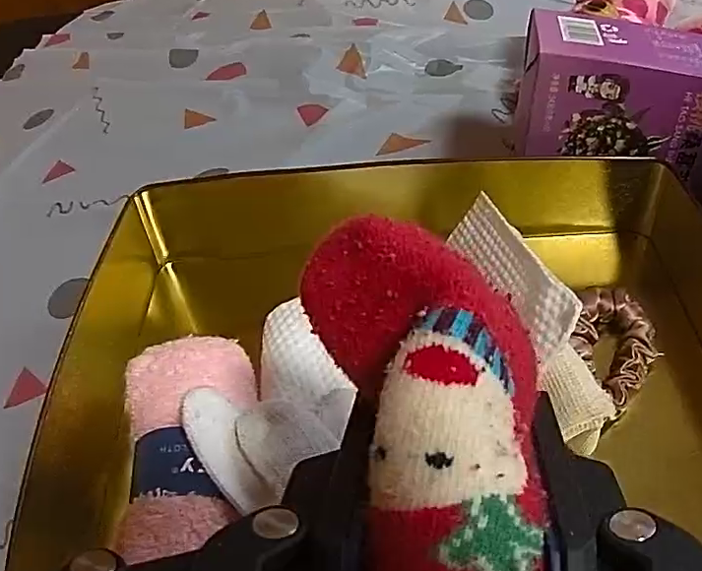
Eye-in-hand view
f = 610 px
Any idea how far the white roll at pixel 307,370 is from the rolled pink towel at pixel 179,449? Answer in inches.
About 2.5 inches apart.
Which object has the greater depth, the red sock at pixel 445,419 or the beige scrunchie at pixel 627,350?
I'd go with the beige scrunchie.
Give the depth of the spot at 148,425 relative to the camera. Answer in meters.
Roughly 0.204 meters from the viewpoint.
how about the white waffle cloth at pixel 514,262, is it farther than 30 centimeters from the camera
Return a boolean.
false
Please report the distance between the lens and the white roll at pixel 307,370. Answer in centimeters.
Maybe 23.8 centimeters.
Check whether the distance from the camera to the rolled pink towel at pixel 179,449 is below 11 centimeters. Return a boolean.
false
